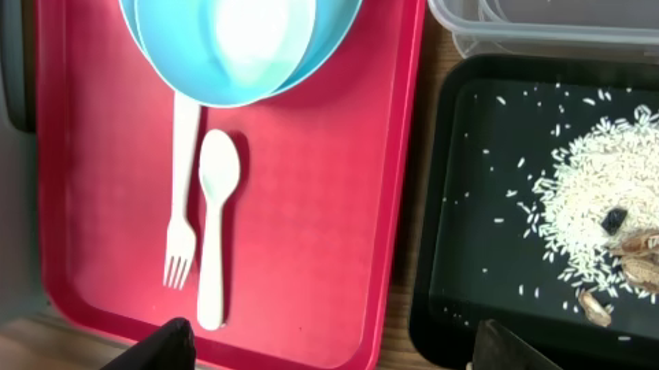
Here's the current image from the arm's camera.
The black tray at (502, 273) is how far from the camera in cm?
28.9 centimetres
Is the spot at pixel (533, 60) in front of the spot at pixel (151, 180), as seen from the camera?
Yes
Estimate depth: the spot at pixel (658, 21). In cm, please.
24.2 centimetres
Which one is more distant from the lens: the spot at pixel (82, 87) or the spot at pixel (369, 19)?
The spot at pixel (82, 87)
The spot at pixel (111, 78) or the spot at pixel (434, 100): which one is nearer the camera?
The spot at pixel (434, 100)
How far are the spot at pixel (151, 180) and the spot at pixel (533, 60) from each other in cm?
28.7 centimetres
